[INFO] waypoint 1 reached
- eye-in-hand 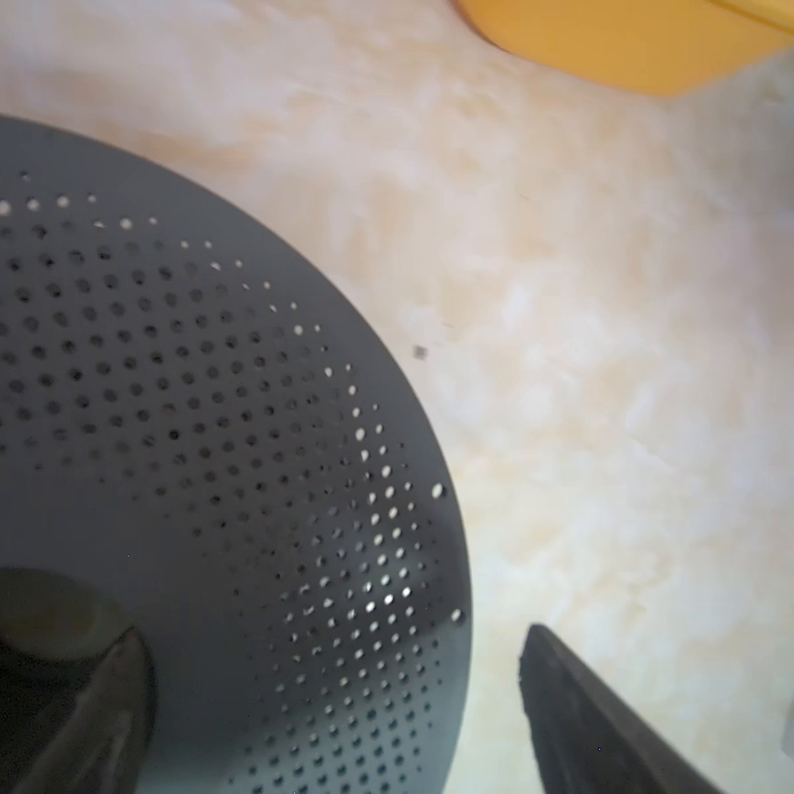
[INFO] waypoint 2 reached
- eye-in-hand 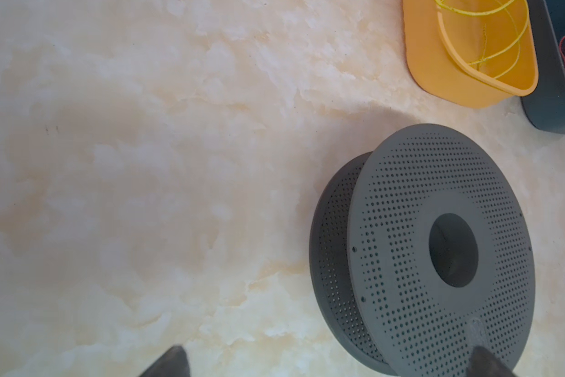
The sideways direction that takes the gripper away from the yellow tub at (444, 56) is left.
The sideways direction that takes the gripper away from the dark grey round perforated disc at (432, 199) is left.
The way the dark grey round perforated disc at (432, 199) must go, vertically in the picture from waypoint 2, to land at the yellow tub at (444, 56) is up.
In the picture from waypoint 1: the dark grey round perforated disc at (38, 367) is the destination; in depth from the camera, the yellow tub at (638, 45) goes closer
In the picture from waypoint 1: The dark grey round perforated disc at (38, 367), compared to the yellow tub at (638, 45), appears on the left side in the image.
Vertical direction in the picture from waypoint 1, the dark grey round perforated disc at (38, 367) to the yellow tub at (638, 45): up.
